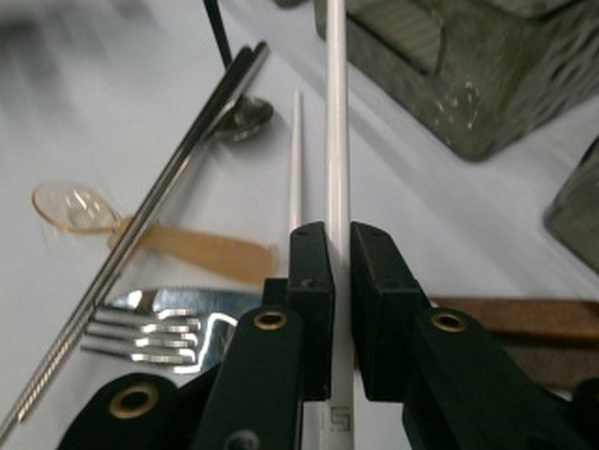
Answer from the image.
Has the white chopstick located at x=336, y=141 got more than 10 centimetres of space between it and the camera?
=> Yes
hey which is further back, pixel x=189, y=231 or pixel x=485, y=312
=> Pixel x=189, y=231
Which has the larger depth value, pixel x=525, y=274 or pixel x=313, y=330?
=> Pixel x=525, y=274
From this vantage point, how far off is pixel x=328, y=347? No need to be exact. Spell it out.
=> Seven centimetres
